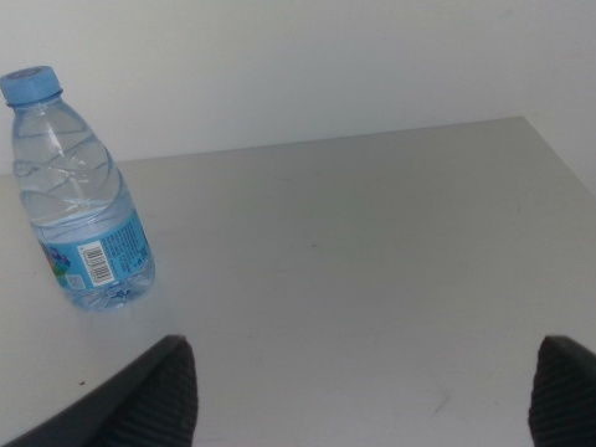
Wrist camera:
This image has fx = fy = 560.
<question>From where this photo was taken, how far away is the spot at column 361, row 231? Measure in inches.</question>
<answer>I'd say 17.8 inches.</answer>
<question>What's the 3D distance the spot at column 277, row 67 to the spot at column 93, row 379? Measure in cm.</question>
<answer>roughly 35.9 centimeters</answer>
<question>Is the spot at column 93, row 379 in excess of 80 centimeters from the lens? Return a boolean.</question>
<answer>false</answer>
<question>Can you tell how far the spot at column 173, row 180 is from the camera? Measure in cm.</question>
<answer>58.3 centimeters or so.</answer>
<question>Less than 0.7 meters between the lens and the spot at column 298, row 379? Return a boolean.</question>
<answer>true</answer>
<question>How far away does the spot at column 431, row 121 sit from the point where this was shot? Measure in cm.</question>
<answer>Estimated at 61.1 centimeters.</answer>
